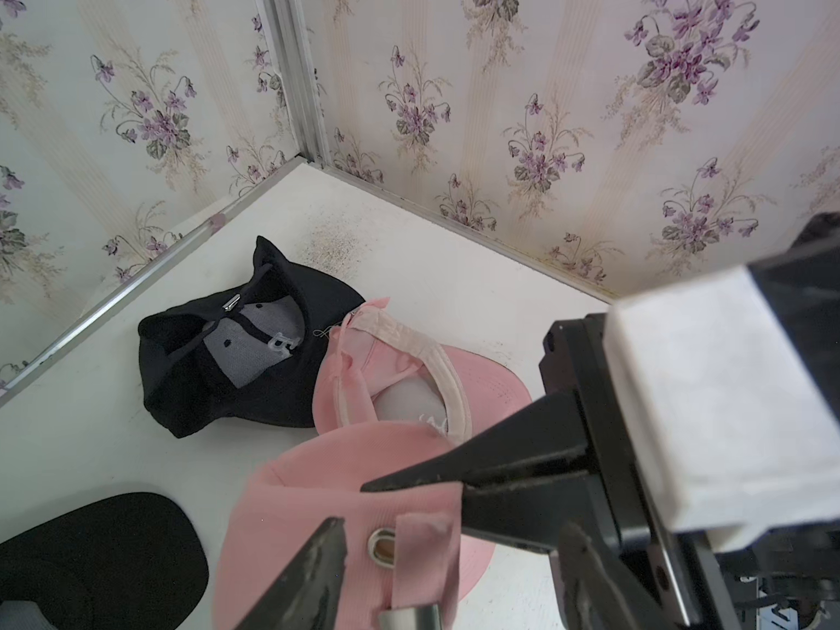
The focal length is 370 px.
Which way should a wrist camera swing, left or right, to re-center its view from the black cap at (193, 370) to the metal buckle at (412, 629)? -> Right
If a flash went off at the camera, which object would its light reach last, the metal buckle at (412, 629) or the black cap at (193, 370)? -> The black cap
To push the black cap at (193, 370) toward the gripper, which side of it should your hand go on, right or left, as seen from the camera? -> Left
